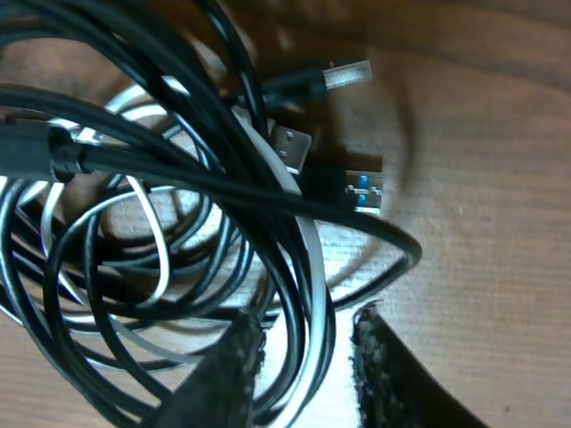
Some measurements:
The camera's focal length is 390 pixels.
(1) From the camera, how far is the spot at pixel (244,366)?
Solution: Roughly 0.069 meters.
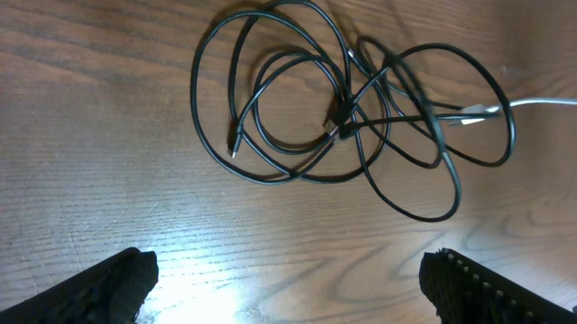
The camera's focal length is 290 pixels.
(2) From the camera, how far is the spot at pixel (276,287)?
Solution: Roughly 0.303 meters.
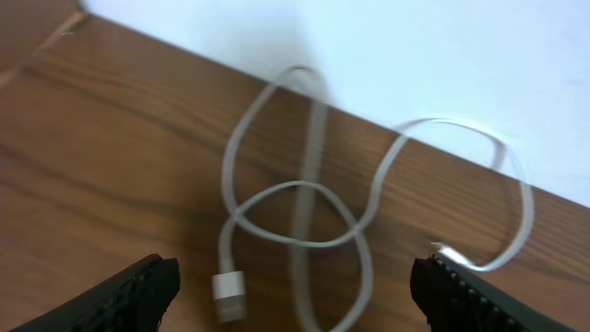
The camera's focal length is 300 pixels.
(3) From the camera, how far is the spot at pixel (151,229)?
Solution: Roughly 0.190 meters.
